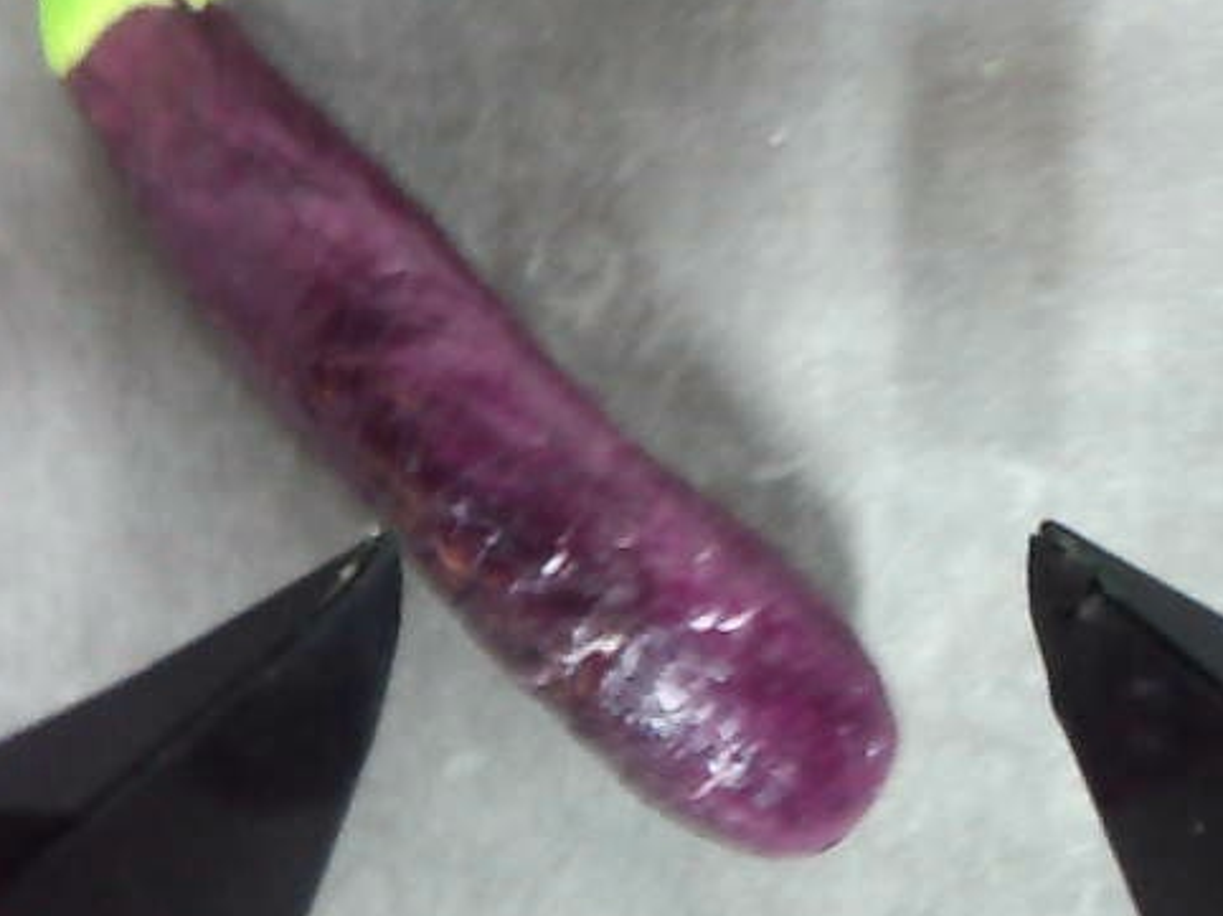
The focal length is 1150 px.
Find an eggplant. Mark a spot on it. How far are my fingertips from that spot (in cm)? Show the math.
Where the fingertips would meet: at (718, 564), depth ≈ 13.3 cm
Eggplant: at (460, 409), depth ≈ 14.9 cm
Forward = object depth - fingertip depth = 14.9 - 13.3 = 1.6 cm
Right of the fingertips ≈ -3.3 cm
Down from the fingertips ≈ -1.7 cm
Distance = sqrt(forward^2 + right^2 + down^2) = sqrt(1.6^2 + (-3.3)^2 + (-1.7)^2) = 4.0 cm
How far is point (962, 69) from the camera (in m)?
0.20
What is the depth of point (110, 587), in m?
0.17
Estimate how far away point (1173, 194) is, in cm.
21.6
